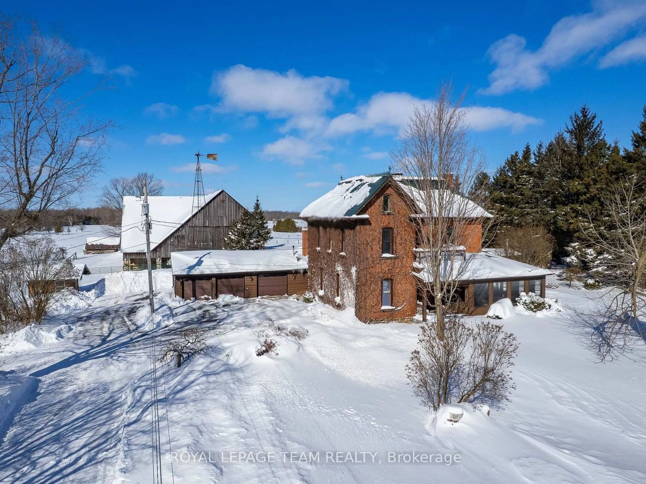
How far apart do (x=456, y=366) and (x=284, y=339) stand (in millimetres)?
6952

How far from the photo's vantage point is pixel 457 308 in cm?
2188

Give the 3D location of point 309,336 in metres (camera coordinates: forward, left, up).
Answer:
(16.84, 0.61, -4.14)

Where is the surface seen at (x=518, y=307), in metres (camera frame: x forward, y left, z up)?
(22.42, -11.25, -3.79)

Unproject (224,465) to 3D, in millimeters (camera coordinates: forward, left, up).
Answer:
(7857, 2025, -4591)

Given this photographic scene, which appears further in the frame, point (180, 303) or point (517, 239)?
point (517, 239)

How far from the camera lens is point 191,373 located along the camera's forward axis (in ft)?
42.1

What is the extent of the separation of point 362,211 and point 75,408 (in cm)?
1442

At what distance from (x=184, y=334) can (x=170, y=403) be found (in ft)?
17.0

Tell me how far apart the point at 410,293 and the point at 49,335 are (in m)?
18.0

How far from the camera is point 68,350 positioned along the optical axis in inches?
640

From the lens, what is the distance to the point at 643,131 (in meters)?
30.7

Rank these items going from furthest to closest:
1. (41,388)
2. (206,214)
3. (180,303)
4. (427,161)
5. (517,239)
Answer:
(206,214), (517,239), (180,303), (427,161), (41,388)

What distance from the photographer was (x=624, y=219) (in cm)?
1593

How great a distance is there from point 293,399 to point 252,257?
19789 mm

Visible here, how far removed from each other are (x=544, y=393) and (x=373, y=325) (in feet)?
29.0

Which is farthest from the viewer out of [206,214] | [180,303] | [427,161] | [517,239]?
[206,214]

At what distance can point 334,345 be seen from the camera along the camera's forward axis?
16044 millimetres

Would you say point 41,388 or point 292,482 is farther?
point 41,388

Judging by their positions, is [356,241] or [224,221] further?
[224,221]

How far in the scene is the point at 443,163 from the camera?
16.6m

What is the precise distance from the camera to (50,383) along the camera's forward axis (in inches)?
499

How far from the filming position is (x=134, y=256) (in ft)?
125
